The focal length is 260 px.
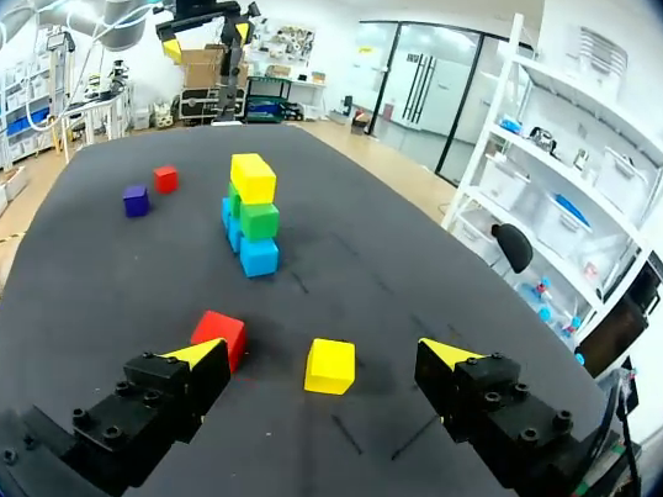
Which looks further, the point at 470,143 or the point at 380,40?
the point at 380,40

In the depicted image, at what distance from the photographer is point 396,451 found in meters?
0.14

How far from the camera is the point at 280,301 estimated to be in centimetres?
23.3

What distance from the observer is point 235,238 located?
0.847 ft

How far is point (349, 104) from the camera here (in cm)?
443.3

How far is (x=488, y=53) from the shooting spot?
2198 millimetres

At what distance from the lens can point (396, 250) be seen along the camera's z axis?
34.1 cm

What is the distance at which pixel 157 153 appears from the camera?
43.3 centimetres

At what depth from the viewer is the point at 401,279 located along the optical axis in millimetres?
297

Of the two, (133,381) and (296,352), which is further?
(296,352)

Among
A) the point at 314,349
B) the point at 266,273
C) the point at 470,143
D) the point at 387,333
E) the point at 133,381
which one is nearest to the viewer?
the point at 133,381

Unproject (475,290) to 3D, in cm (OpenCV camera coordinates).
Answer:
(19.4, 5.6, 31.2)

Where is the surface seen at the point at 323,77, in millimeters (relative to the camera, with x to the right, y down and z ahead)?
(-150, -3194, 4098)

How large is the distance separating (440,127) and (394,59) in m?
1.52

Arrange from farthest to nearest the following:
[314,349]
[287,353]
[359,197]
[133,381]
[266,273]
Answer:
1. [359,197]
2. [266,273]
3. [287,353]
4. [314,349]
5. [133,381]

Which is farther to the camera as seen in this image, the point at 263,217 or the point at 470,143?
the point at 470,143

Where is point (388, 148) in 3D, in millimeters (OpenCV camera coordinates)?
(902, -1579, 3840)

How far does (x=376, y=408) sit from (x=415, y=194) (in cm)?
264.6

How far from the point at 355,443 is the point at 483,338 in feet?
0.62

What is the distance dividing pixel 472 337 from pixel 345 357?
16.4 centimetres

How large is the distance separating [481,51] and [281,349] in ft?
12.97

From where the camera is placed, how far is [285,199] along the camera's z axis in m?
0.38

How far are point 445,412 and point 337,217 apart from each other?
32.0 centimetres
